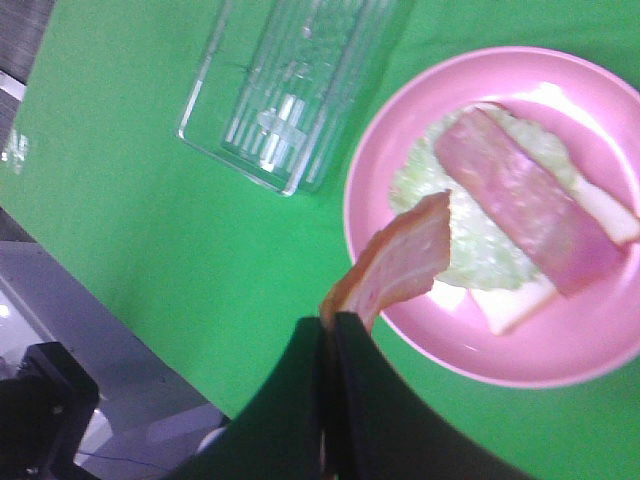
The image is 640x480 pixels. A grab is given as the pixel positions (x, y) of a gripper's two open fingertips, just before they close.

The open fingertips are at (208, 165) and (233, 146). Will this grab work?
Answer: Yes

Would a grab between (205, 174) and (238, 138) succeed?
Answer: Yes

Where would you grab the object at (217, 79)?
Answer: [[212, 171], [238, 144]]

